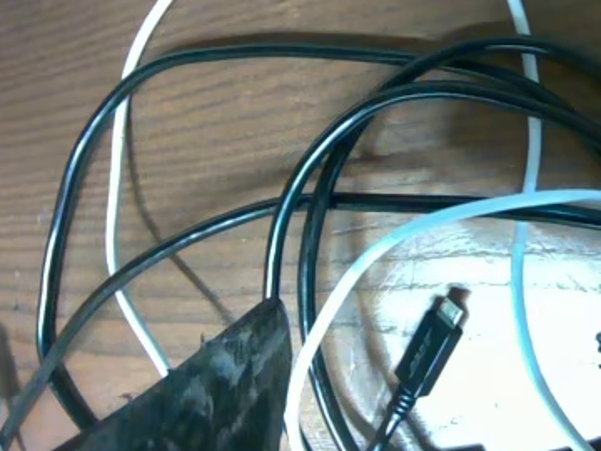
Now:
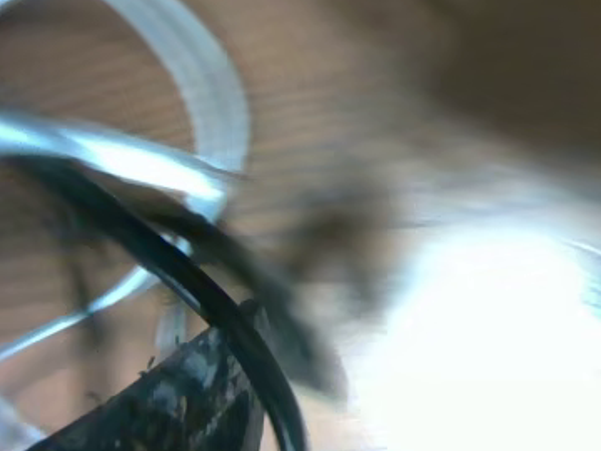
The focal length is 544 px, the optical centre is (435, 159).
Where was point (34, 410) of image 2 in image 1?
hidden
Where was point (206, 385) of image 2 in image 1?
on the gripper
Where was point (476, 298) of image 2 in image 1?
out of view
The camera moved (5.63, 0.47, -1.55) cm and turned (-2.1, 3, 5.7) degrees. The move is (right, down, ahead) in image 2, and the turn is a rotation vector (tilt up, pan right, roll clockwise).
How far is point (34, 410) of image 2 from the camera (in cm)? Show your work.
In image 1: hidden, so can't triangulate
Depth by eye ≈ 19.7 cm
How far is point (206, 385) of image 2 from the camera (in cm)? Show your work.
In image 1: it moves with the camera, so can't triangulate
Depth by eye ≈ 7.0 cm
